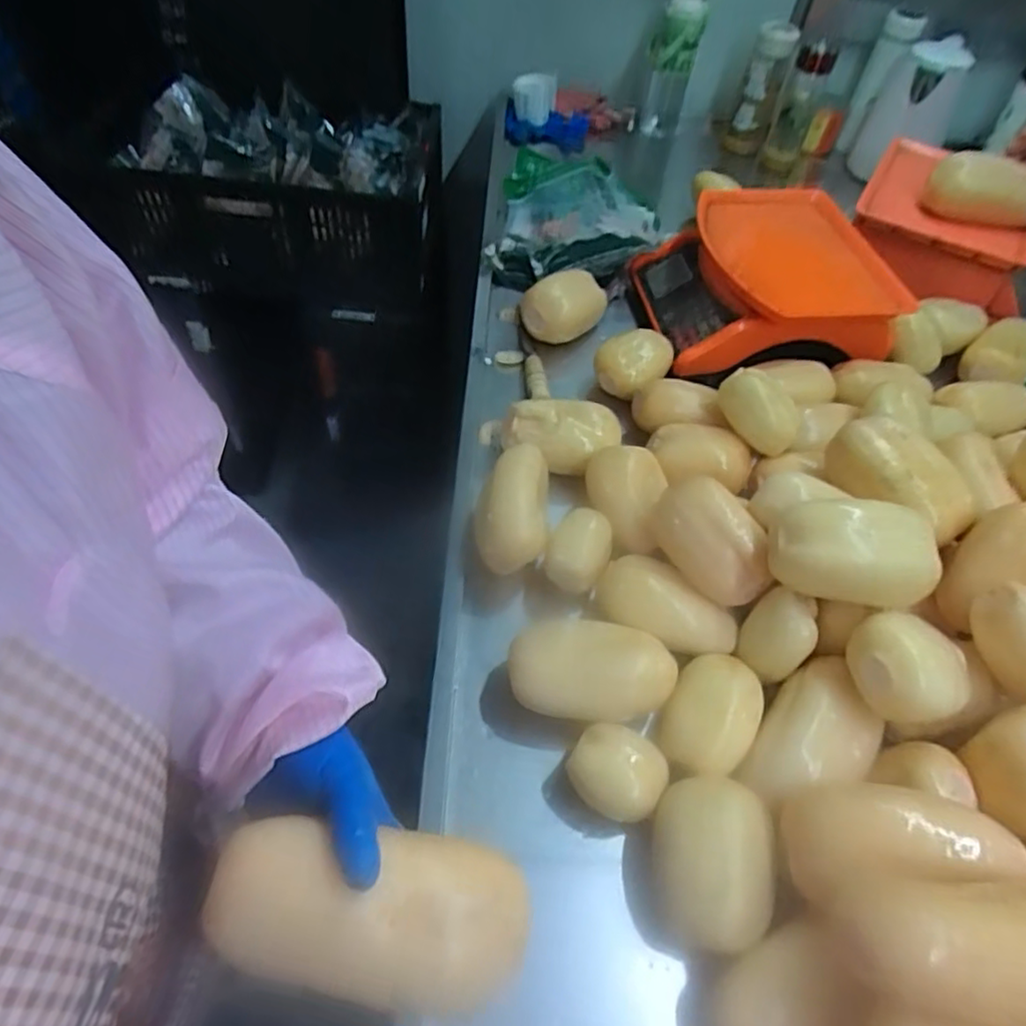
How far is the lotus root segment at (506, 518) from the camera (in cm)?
66.2
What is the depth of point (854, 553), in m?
0.50
